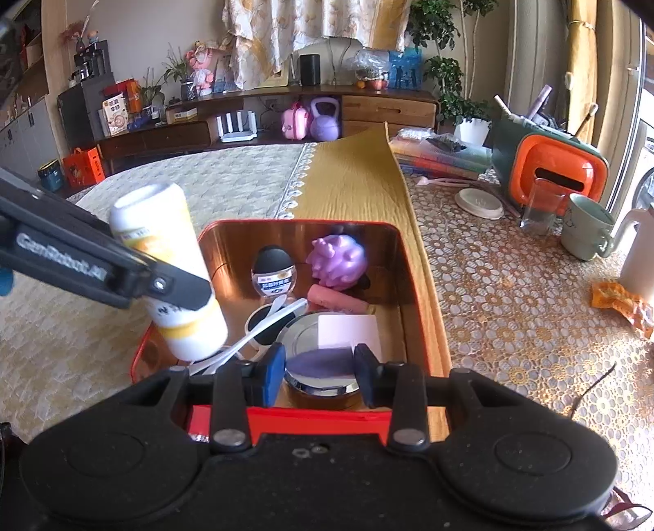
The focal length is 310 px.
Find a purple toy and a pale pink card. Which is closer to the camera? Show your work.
Purple toy: at (337, 262), depth ≈ 25.2 cm
Pale pink card: at (348, 331), depth ≈ 20.5 cm
Comparison: 20.5 < 25.2
Closer: pale pink card
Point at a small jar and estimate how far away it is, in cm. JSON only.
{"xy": [273, 274], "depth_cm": 25.6}
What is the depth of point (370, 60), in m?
1.328
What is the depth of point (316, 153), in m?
0.593
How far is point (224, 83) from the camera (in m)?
1.694
